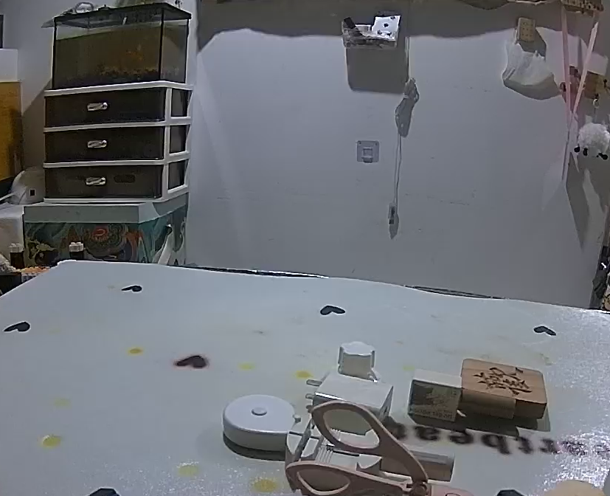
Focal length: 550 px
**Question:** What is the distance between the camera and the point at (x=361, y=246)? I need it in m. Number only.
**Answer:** 1.44

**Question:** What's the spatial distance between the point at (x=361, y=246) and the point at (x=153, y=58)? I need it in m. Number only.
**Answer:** 0.71

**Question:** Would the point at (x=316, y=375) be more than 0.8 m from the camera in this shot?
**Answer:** no

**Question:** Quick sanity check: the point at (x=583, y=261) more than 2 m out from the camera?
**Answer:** no

